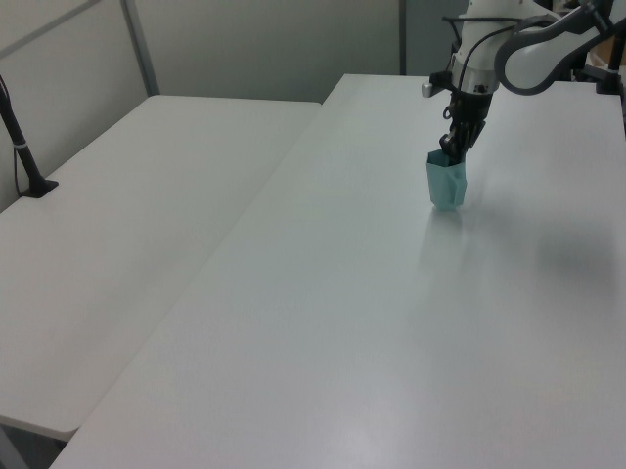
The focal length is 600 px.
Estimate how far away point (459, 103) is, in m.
1.119
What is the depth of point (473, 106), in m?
1.109
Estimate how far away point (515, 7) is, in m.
0.990
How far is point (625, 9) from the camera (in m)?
0.856
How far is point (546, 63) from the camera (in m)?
0.923
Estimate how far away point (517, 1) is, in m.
0.987
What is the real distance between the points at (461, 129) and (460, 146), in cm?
4.6
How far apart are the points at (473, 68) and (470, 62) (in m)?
0.013
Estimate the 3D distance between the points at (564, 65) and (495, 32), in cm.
14.1
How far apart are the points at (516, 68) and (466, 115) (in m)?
0.192
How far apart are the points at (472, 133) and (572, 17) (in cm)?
33.0
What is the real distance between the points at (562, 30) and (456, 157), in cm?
35.8
